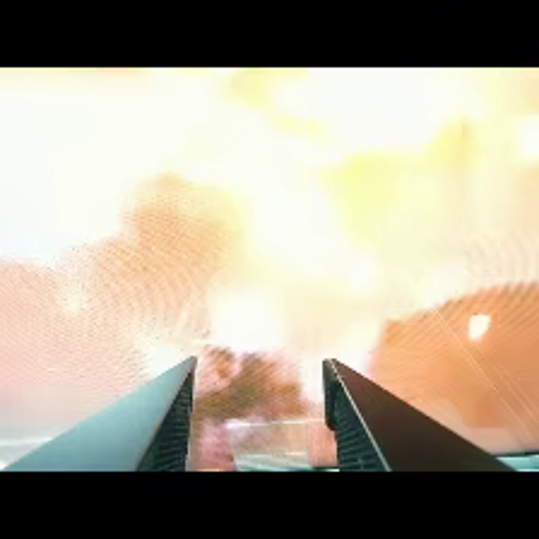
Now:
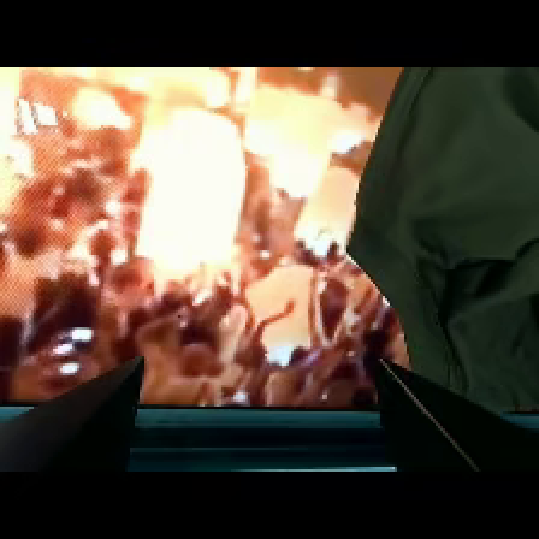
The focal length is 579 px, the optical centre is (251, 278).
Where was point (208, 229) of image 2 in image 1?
[356, 305]
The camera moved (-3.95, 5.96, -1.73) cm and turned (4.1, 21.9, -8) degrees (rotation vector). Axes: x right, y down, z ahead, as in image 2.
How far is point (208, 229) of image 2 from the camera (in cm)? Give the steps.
Match in image 1: (356, 305)
Lens distortion: small
With the camera's turn undone = (356, 305) rotated by (-4.1, -21.9, 8) degrees = (125, 346)
Disparity in y = 346 - 229 = 117 px
Pixels from centre = 346 - 278 = 68 px
Depth = (focal length * move down - pixels from centre * move ahead) / disparity = (579 * 5.96 - 68 * (-1.73)) / 117 = (3450.84 - (-117.64)) / 117 = 3568.48 / 117 = 30.5 cm
